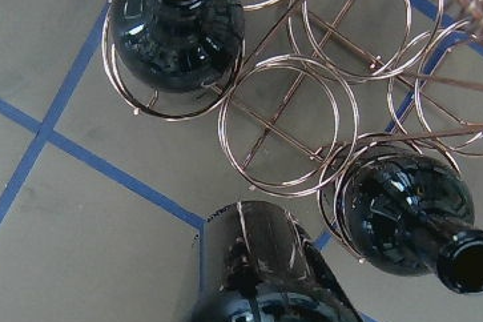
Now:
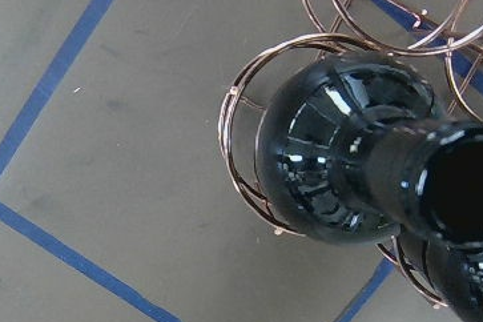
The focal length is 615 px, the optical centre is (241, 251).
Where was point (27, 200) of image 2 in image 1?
[83, 132]
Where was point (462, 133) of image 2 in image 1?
moved
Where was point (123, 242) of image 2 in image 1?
[160, 161]
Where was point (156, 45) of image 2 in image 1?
hidden
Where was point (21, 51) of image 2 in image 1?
[73, 13]
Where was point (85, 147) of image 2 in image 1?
[126, 85]
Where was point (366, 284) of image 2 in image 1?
hidden
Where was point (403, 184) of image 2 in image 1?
moved
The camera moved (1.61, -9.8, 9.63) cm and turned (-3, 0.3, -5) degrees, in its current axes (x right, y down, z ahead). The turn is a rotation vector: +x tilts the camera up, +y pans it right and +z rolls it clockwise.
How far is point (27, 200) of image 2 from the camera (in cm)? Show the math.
Same point in image 1: (83, 132)
Lens distortion: small
Corrected for the turn = (83, 132) rotated by (3, -0.3, 5) degrees = (90, 84)
Parallax in y = 84 - 200 = -116 px
Pixels from centre = 84 - 251 = -167 px
Depth = (focal length · move down - pixels from centre · move ahead) / parallax = (615 · (-9.8) - (-167) · 9.63) / (-116) = (-6027 - (-1608.21)) / (-116) = -4418.79 / (-116) = 38.1 cm
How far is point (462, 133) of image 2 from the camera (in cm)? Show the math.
Same point in image 1: it moved, so can't triangulate
Depth by eye ≈ 18.6 cm
